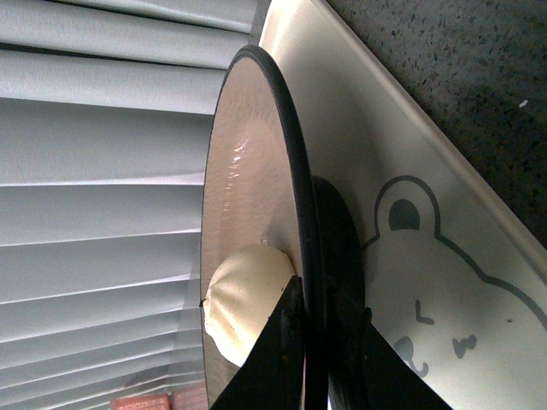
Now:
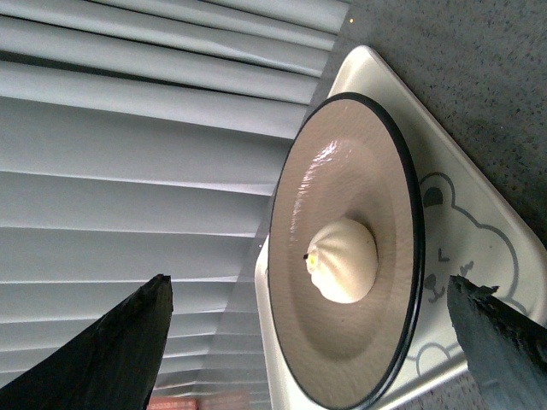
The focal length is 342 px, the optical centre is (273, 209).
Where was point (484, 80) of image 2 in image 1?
[485, 13]
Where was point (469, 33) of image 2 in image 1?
out of view
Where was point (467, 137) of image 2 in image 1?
[456, 117]
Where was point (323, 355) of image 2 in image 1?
out of view
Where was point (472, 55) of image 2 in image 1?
out of view
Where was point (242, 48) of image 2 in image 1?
out of view
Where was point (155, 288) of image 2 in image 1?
on the gripper
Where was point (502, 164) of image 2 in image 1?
[526, 170]
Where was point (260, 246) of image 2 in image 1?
hidden
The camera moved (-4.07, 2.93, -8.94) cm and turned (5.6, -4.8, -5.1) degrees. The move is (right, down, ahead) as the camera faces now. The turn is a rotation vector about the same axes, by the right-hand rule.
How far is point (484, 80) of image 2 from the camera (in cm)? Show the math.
In image 1: (485, 13)
Lens distortion: small
Without the rotation = (485, 13) rotated by (-5.6, 4.8, 5.1) degrees = (531, 66)
Parallax in x = 531 − 484 = 47 px
Pixels from centre = 531 − 273 = 258 px
Depth = (focal length × move right − pixels from centre × move ahead) ÷ parallax = (342 × (-4.07) − 258 × (-8.94)) ÷ 47 = (-1391.94 − (-2306.52)) ÷ 47 = 914.58 ÷ 47 = 19.5 cm
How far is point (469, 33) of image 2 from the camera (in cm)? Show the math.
In image 1: out of view, so can't triangulate
Depth by eye ≈ 21.4 cm
